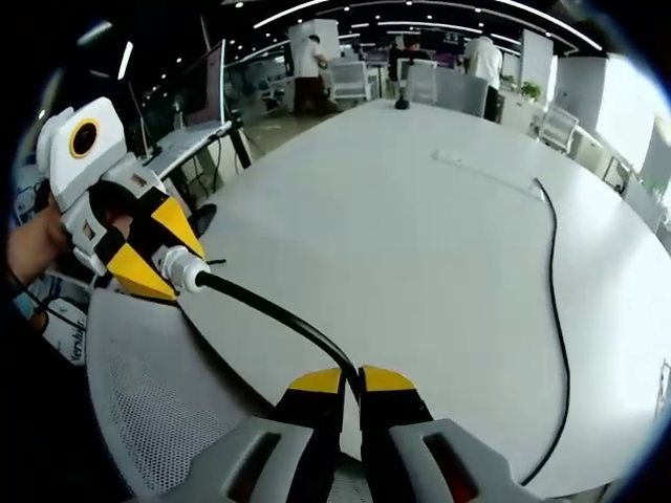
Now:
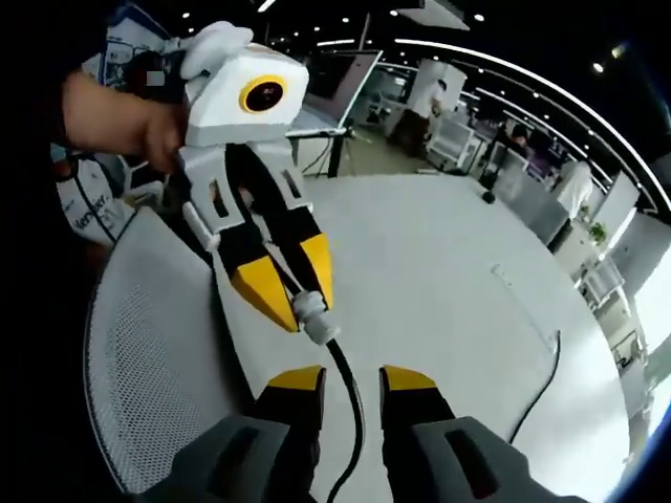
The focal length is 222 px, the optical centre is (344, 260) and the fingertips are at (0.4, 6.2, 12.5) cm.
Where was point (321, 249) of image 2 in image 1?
[174, 211]
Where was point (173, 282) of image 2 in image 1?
[148, 336]
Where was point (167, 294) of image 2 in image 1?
[147, 349]
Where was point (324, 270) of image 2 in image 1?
[181, 226]
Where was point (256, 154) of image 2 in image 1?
[109, 180]
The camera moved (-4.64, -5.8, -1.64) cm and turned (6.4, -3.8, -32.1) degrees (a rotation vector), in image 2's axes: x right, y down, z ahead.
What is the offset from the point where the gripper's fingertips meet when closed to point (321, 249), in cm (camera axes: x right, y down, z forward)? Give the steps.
Match in image 1: (174, 211)
Lens distortion: too large to triangulate
Depth by eye ~ 14.1 cm
Right of the camera = (x - centre x) * depth / focal length = (321 - 344) * 14.1 / 222 = -1.5 cm
Down from the camera = (y - centre y) * depth / focal length = (249 - 260) * 14.1 / 222 = -0.7 cm
Offset = (right, down, depth) - fingertips = (-1.5, -0.7, 14.1) - (0.4, 6.2, 12.5) = (-1.9, -6.9, 1.6) cm
Would closing now pinch that exact spot? no
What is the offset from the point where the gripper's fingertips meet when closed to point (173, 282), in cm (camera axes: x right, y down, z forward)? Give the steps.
Match in image 1: (148, 336)
Lens distortion: too large to triangulate
Depth by eye ~ 22.5 cm
Right of the camera ~ -22.3 cm
Down from the camera ~ 2.9 cm
Offset = (right, down, depth) - fingertips = (-22.3, 2.9, 22.5) - (0.4, 6.2, 12.5) = (-22.7, -3.3, 10.0) cm
Would closing now pinch that exact spot? no
